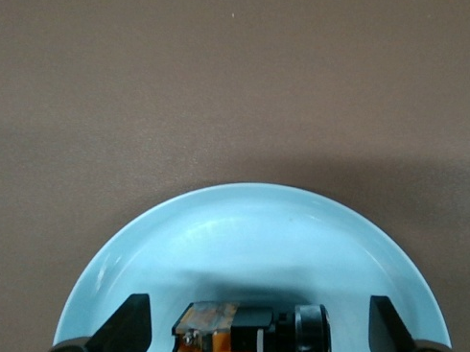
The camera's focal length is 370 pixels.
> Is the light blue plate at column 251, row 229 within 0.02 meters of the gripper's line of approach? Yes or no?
no
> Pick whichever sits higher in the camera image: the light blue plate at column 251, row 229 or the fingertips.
the light blue plate at column 251, row 229
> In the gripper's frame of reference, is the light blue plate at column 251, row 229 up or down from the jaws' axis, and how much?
0.035 meters up
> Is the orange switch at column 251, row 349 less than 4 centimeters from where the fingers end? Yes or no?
yes
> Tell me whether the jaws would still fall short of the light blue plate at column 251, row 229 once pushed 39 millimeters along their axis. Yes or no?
no
